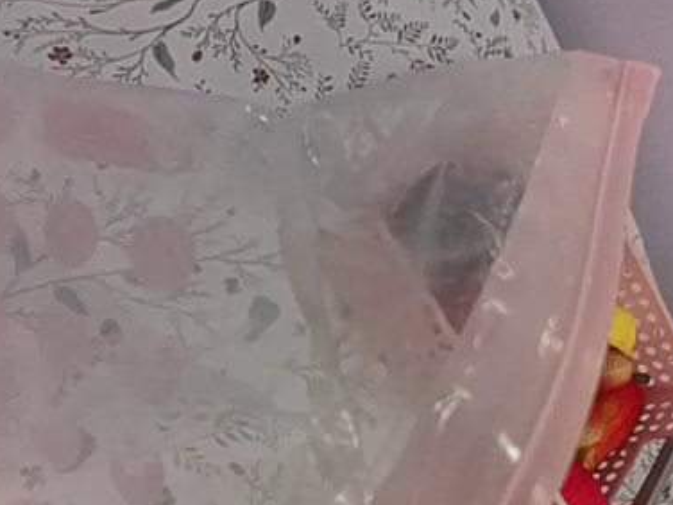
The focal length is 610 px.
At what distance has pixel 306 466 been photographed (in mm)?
343

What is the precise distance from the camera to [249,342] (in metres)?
0.351

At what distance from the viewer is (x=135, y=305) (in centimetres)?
32.4

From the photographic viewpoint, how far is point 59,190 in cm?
32.1

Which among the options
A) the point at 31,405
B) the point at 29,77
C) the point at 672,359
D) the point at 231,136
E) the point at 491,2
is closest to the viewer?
the point at 31,405

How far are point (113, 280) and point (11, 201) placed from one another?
0.073 m

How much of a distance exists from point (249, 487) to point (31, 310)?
153mm

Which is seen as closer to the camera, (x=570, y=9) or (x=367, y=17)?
(x=367, y=17)

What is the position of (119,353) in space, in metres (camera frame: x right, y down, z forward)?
(-0.117, 0.053, 0.311)

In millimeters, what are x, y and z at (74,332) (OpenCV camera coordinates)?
(-139, 40, 302)

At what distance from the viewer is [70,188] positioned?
324mm

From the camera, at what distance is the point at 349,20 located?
1.565 ft

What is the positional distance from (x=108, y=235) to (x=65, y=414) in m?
0.101

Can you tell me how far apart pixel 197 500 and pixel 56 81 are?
25.6 centimetres

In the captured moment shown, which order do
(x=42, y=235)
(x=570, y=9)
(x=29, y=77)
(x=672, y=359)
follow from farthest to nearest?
(x=570, y=9) > (x=672, y=359) > (x=29, y=77) > (x=42, y=235)

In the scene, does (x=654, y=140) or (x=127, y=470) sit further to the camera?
(x=654, y=140)

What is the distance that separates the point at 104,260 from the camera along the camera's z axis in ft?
1.060

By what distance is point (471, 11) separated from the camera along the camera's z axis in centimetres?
56.9

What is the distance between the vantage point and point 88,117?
1.121 ft

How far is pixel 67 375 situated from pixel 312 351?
0.482 feet

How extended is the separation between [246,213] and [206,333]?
8.1cm

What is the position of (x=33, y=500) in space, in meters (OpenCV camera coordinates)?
(-0.155, 0.121, 0.264)

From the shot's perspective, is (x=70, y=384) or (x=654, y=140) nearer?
(x=70, y=384)
